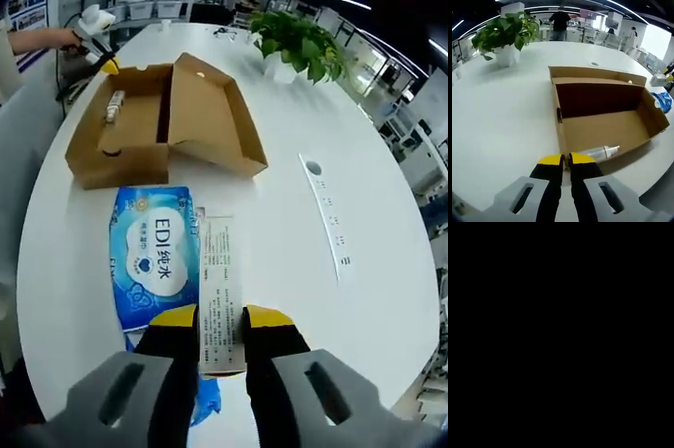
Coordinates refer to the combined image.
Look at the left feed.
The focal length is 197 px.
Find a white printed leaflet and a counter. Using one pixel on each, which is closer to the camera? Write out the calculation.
White printed leaflet: at (219, 280), depth: about 11.5 cm
Counter: at (296, 233), depth: about 31.7 cm
Compare the depths: 11.5 < 31.7
Closer: white printed leaflet
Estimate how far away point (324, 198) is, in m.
0.366
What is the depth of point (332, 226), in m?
0.341
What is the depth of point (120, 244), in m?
0.221
